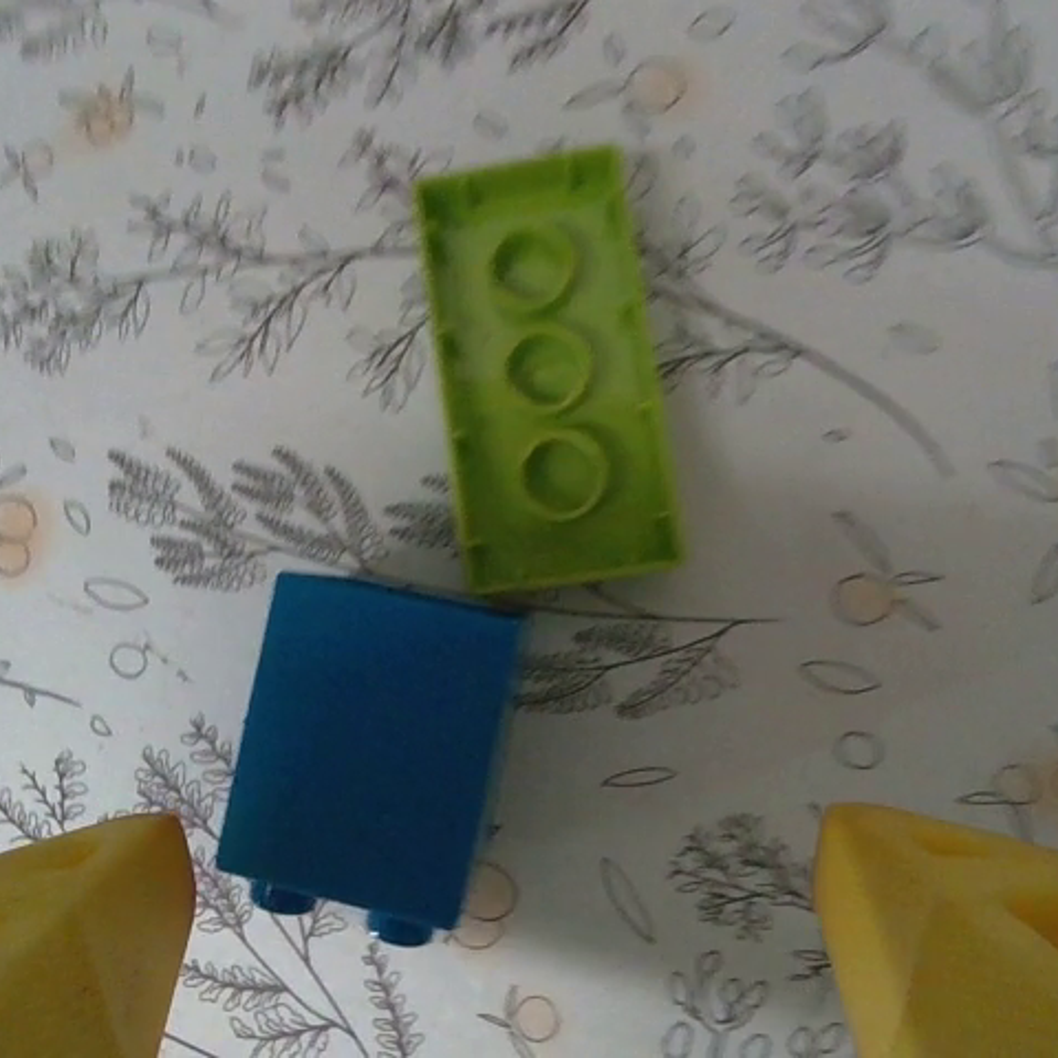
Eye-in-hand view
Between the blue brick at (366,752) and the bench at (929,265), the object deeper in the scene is the bench.
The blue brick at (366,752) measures 3 centimeters across.
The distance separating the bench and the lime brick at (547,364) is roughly 6 centimeters.
